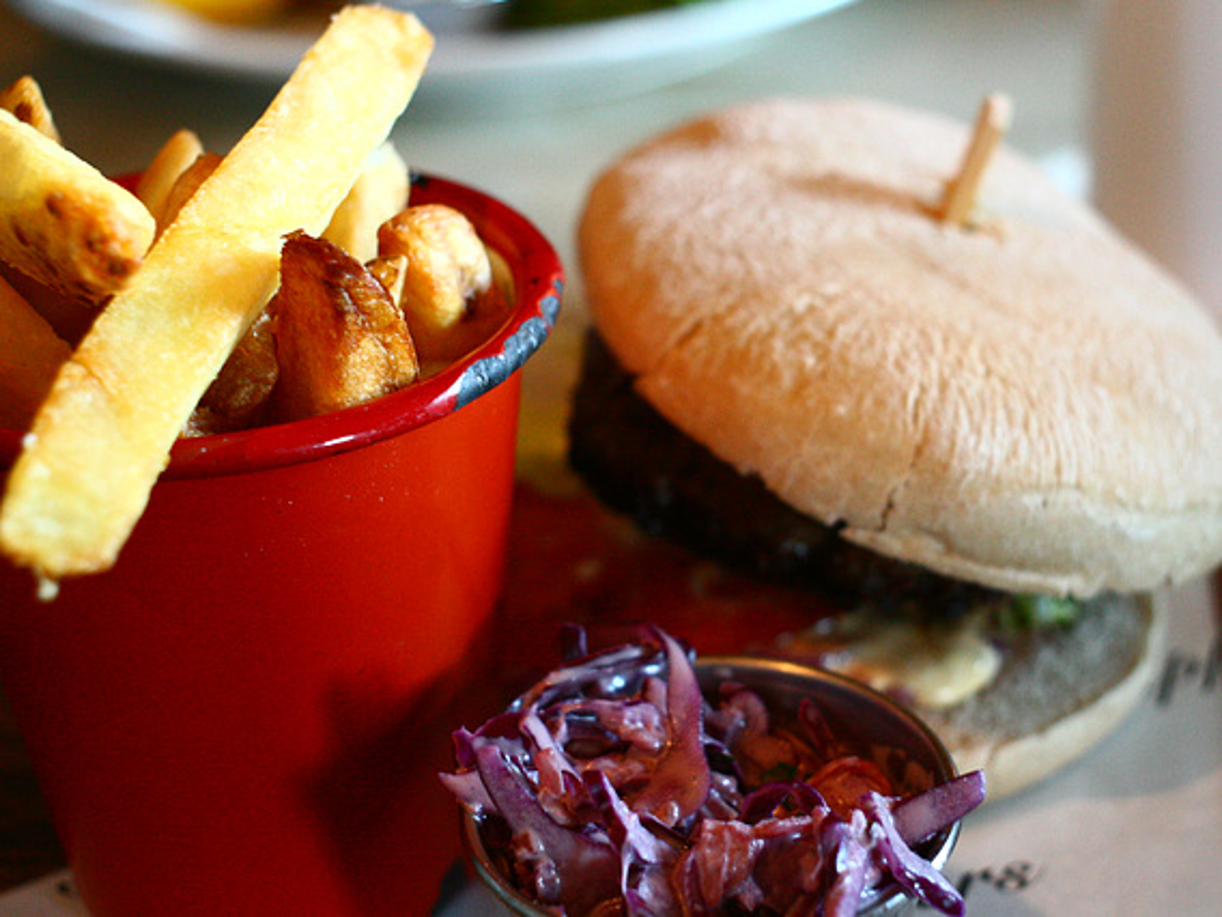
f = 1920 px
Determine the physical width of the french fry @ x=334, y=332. Close to 2.0 cm.
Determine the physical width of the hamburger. Best guess: 11.5 cm.
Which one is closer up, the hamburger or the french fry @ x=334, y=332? I'd say the french fry.
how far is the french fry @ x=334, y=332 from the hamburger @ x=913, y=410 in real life They're about 10.2 cm apart.
